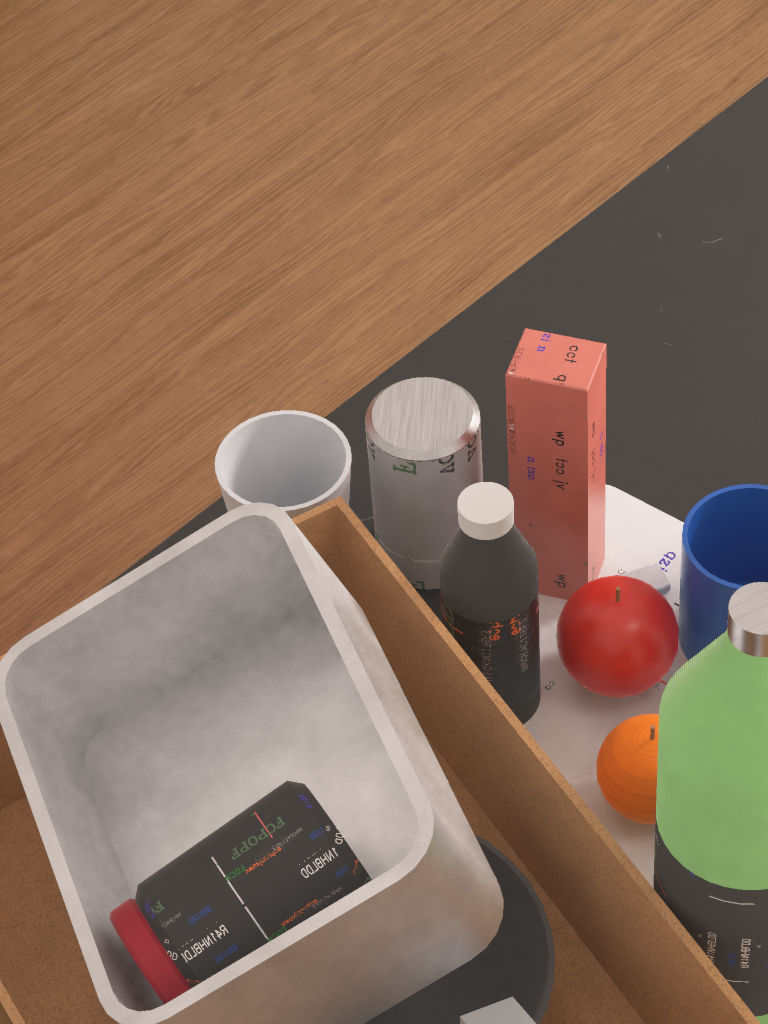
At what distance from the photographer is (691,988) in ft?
4.29

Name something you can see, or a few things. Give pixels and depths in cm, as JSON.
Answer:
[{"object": "bottle", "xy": [494, 595], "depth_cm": 144.0}, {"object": "jar", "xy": [237, 890], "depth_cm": 126.5}]

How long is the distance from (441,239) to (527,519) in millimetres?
1583

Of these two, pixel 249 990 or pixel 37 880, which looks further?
pixel 37 880

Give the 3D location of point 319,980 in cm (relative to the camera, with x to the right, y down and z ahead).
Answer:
(-3.0, 22.0, 125.9)

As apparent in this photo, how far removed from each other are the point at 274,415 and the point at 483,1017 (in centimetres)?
40.9

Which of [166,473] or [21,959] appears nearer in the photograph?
[21,959]

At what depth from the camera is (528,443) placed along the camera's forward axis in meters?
1.50

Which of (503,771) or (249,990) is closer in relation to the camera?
(249,990)

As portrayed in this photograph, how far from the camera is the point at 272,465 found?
1572mm

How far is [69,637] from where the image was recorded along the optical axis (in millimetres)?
1402

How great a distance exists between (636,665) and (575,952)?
0.17 metres

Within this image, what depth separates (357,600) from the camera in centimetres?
153.4

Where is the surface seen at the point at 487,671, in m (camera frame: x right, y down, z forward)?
(0.057, 0.088, 1.487)

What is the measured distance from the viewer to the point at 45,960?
144.1cm

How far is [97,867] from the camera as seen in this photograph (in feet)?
4.46

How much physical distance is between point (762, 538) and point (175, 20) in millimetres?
2008

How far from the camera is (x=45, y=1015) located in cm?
141.9
